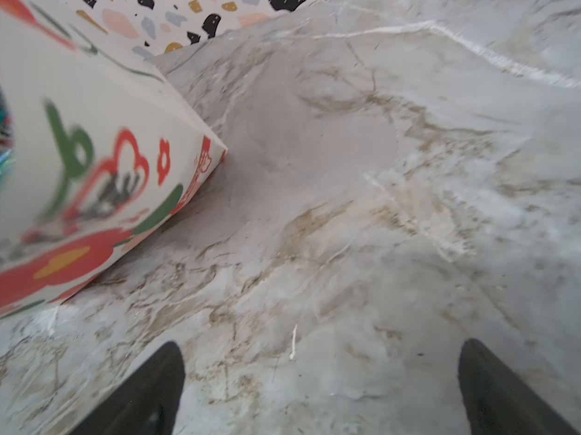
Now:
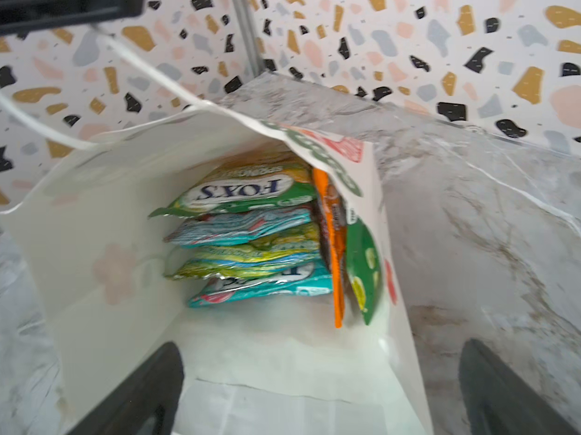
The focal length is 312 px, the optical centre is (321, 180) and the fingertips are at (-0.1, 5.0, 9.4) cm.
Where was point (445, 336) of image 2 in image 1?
[330, 236]
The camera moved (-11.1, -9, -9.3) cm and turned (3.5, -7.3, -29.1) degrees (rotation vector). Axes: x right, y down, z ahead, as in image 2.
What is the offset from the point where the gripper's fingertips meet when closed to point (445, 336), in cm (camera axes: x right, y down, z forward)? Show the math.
Match in image 1: (330, 236)
Lens distortion: small
With the camera's turn undone = (330, 236) rotated by (-3.5, 7.3, 29.1) degrees = (335, 263)
Parallax in x = 335 - 445 = -110 px
Pixels from centre = 335 - 321 = 14 px
Depth = (focal length · move right - pixels from centre · move ahead) / parallax = (312 · (-11.1) - 14 · (-9.3)) / (-110) = (-3463.2 - (-130.2)) / (-110) = -3333 / (-110) = 30.3 cm
Right of the camera ≈ 12.0 cm
Down from the camera ≈ 14.3 cm
From the fingertips = (right, down, depth) - fingertips = (12.0, 14.3, 30.3) - (-0.1, 5.0, 9.4) = (12.1, 9.3, 20.9) cm
Would the fingertips close on that exact spot? no
